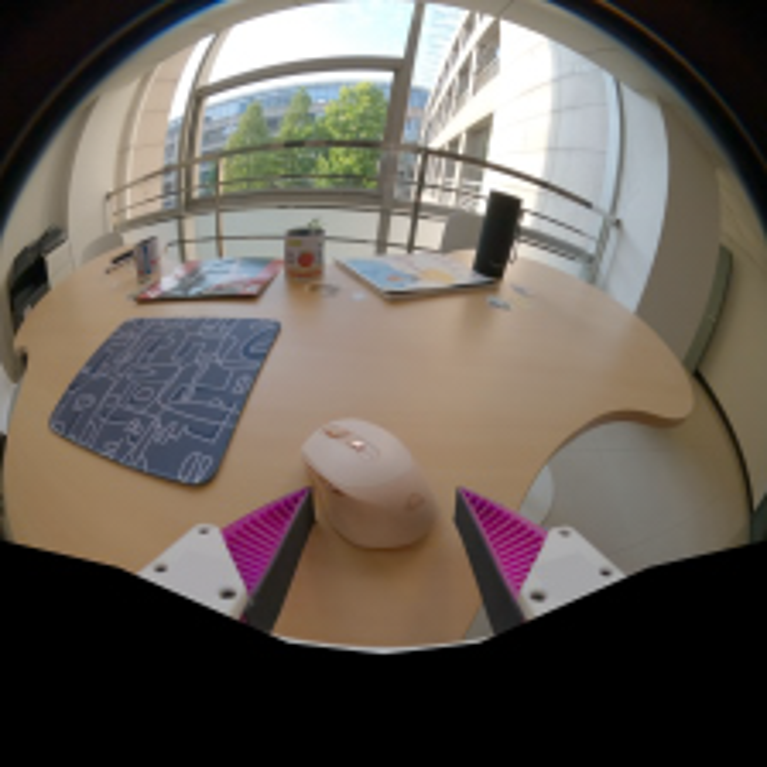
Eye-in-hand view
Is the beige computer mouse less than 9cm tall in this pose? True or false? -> True.
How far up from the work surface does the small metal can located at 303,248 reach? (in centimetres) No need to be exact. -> Around 8cm.
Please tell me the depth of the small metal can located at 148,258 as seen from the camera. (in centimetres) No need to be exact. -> Around 50cm.
